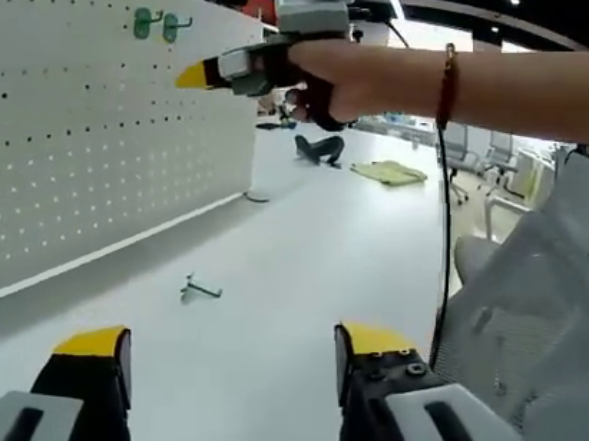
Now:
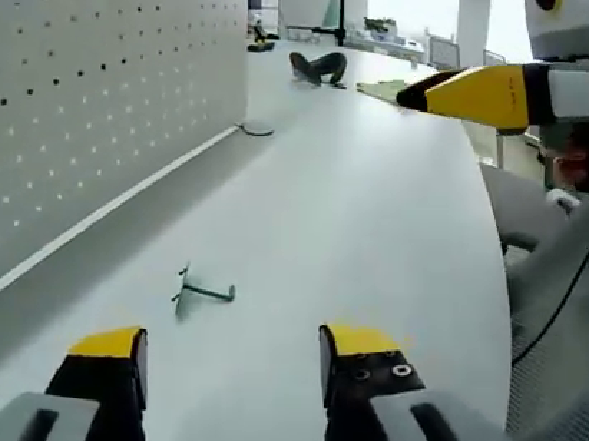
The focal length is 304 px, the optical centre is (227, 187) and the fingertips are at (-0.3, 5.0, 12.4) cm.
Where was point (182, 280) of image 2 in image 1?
[188, 281]
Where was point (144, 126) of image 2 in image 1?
[168, 182]
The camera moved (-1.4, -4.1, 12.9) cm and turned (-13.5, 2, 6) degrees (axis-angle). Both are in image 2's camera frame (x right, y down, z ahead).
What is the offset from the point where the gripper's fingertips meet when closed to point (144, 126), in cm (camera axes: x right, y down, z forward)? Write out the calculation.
Same point in image 1: (168, 182)
Lens distortion: too large to triangulate
Estimated depth ≈ 32.7 cm
Right of the camera ≈ -9.4 cm
Down from the camera ≈ -6.8 cm
Offset = (right, down, depth) − fingertips = (-9.4, -6.8, 32.7) − (-0.3, 5.0, 12.4) = (-9.1, -11.8, 20.3) cm
Between the fingers? no
